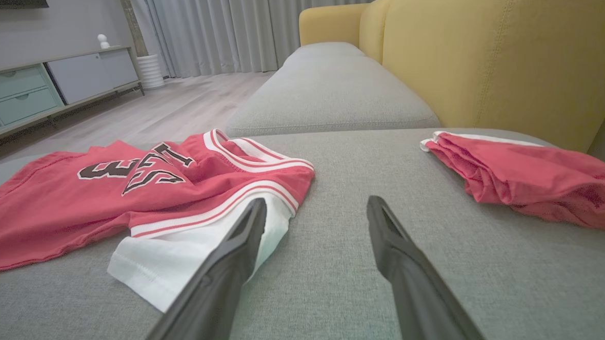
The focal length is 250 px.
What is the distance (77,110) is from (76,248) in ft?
10.081

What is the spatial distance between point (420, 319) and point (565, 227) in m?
0.250

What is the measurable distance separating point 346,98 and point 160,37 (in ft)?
13.163

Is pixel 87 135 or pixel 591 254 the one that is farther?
pixel 87 135

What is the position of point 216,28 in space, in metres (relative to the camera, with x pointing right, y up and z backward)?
(-1.175, 1.924, -3.552)

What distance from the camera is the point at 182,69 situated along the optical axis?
3.835m

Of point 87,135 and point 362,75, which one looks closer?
point 362,75

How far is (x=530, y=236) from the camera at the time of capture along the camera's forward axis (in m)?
0.197

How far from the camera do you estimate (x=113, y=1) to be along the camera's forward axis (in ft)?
9.357

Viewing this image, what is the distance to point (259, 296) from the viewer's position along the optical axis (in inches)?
6.85

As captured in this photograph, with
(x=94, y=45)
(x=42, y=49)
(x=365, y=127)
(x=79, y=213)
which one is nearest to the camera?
(x=79, y=213)

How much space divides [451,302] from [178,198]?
0.238 meters

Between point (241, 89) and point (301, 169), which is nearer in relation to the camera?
point (301, 169)

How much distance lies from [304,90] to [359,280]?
2.146 ft

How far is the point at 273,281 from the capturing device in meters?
0.182

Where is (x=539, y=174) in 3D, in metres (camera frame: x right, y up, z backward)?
(0.201, -0.004, -0.199)

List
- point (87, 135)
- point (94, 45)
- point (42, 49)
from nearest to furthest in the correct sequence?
point (87, 135) → point (42, 49) → point (94, 45)

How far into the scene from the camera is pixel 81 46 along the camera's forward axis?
249.5 centimetres

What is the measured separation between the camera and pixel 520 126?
1.687 feet

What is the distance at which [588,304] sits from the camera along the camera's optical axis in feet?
0.480

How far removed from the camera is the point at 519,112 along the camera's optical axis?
0.502m

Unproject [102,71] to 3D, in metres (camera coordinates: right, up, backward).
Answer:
(-1.826, 0.900, -2.355)

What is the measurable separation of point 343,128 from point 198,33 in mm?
3812
